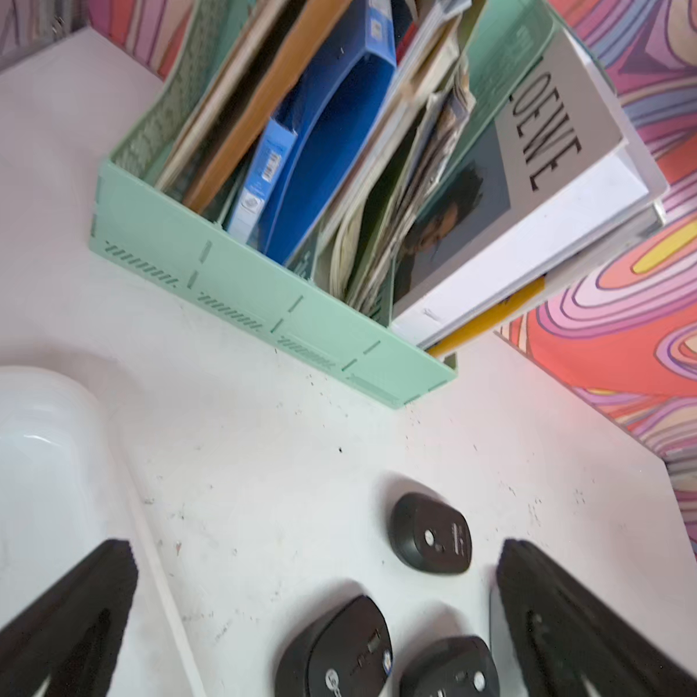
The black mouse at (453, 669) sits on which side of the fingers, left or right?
right

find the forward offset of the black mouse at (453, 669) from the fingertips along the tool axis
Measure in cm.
around 9.5 cm

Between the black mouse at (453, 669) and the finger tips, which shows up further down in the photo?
the black mouse at (453, 669)

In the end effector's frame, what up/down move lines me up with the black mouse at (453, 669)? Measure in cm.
down 25.0 cm

